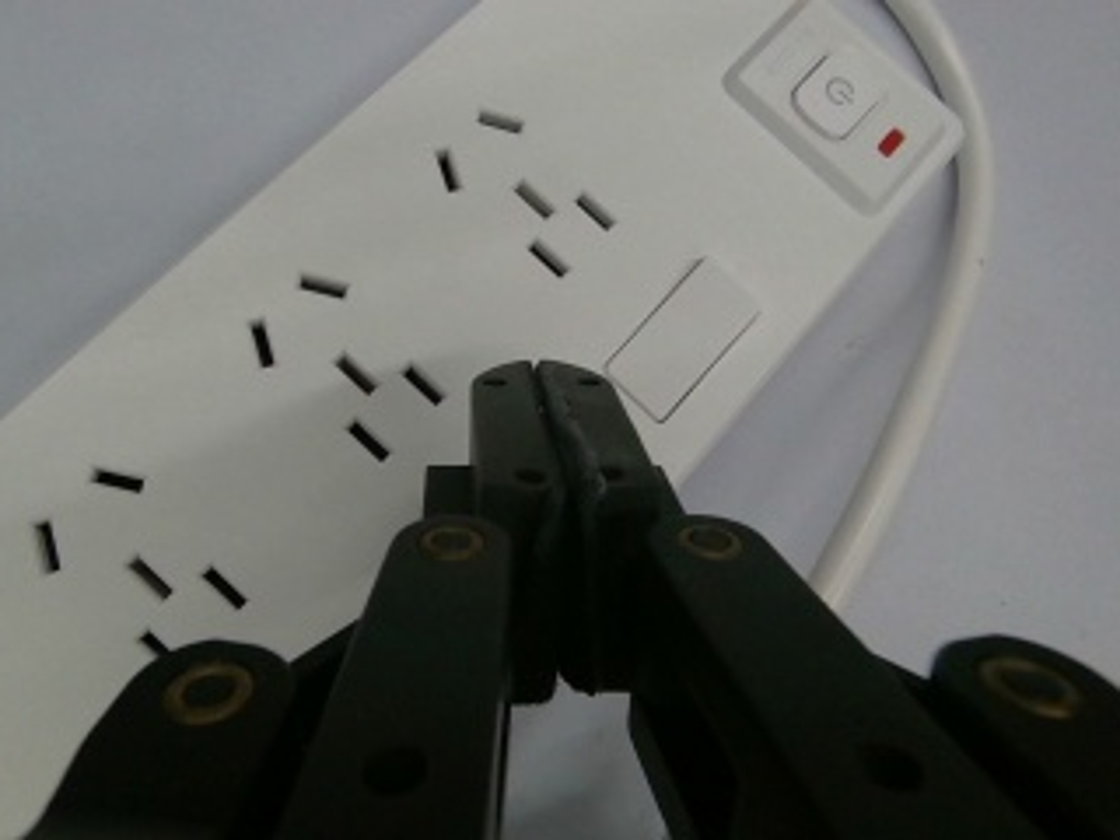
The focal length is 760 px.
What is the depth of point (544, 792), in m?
0.139
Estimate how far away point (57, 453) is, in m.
0.116
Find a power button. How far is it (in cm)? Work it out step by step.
Pixel: (841, 92)
Edge pixels: (812, 70), (864, 117)
Apparent size = sqrt((864 - 812)^2 + (117 - 70)^2) = 70 px
Physical size: about 1.3 cm
Distance from the camera = focal length * physical size / apparent size = 760 * 1.3 / 70 = 14.1 cm
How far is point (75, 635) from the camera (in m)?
0.111
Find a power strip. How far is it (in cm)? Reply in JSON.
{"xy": [610, 194], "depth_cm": 13.6}
